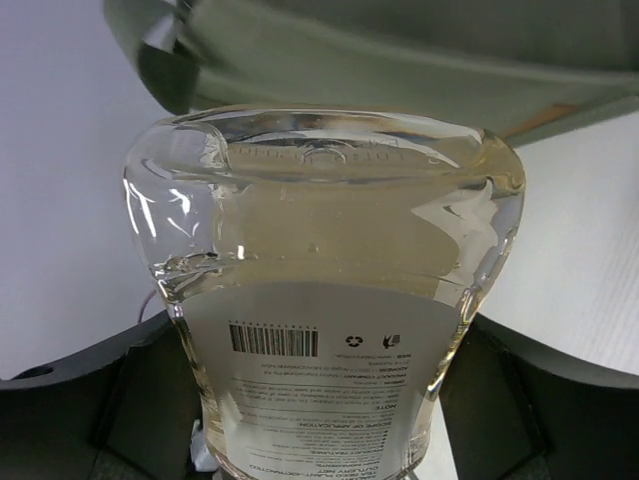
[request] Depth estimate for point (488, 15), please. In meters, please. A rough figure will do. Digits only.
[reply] 0.20
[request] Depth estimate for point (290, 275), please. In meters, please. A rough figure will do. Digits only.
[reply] 0.09
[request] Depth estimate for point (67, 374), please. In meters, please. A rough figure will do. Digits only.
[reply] 0.07
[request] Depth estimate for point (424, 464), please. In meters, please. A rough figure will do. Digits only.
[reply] 0.50
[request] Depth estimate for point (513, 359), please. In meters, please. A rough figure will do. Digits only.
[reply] 0.08
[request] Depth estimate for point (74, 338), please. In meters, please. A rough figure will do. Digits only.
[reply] 0.84
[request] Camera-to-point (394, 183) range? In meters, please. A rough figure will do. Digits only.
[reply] 0.08
